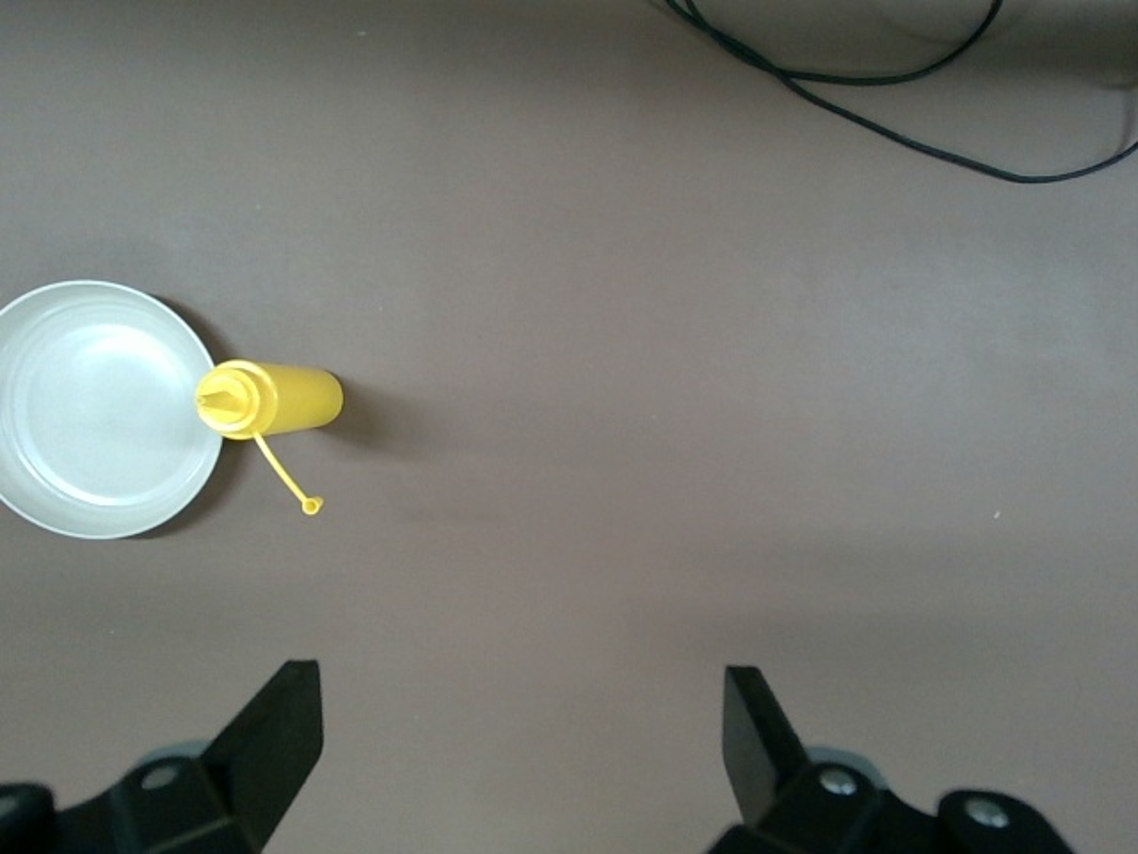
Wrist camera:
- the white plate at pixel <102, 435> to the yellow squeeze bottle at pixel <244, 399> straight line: 0.234 m
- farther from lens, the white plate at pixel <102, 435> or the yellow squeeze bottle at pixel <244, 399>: the white plate
